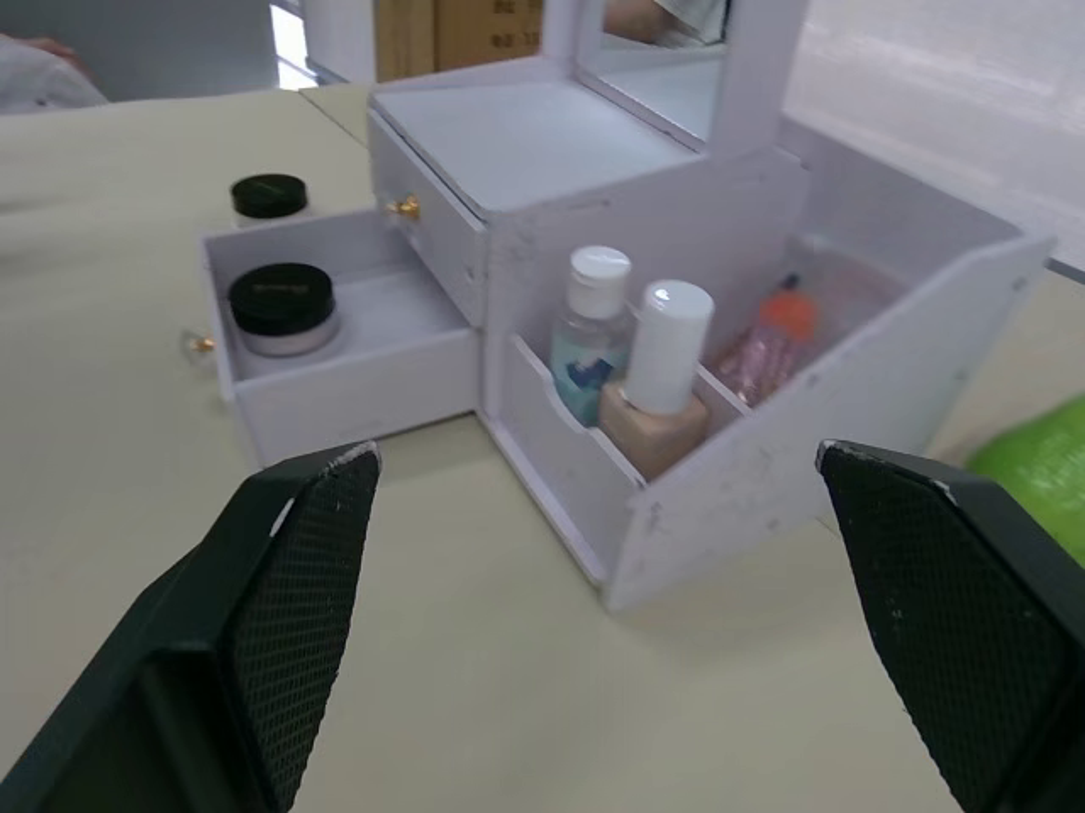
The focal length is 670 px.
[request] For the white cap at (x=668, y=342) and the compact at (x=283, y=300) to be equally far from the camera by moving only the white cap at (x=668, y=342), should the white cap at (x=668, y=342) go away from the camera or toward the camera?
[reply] away from the camera
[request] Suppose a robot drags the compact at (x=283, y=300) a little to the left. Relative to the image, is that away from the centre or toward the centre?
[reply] away from the centre
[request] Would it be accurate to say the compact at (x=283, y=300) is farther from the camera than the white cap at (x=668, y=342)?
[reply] yes
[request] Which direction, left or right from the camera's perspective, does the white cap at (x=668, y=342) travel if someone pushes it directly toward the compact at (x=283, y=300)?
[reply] left
